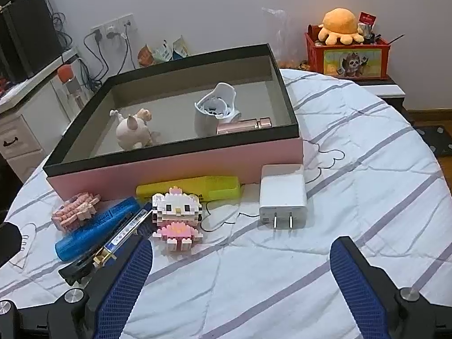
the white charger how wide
3.8 cm
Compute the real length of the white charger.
5.7 cm
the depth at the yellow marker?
25.1 cm
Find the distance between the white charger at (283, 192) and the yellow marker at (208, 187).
6.9 cm
